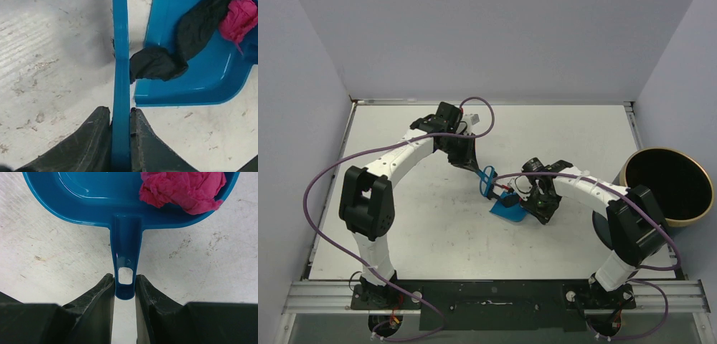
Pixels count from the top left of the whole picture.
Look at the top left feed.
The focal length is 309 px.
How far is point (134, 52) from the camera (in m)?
0.279
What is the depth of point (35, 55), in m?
0.236
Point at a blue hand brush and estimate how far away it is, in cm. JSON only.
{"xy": [119, 32], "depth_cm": 15.1}
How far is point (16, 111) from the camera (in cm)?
24.7
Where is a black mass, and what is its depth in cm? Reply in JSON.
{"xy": [187, 38], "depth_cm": 28.0}
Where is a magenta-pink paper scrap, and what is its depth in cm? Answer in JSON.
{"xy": [242, 18], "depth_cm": 28.7}
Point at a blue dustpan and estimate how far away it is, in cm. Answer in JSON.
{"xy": [200, 82], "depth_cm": 33.0}
